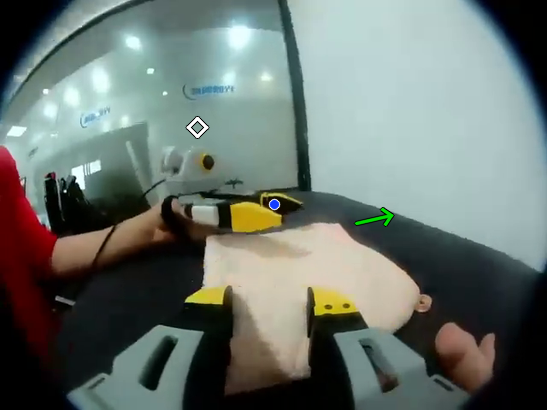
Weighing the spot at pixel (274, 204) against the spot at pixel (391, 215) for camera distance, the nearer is the spot at pixel (274, 204).
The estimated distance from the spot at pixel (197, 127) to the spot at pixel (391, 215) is 81.7 cm.
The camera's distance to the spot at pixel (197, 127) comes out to 71.7 cm.
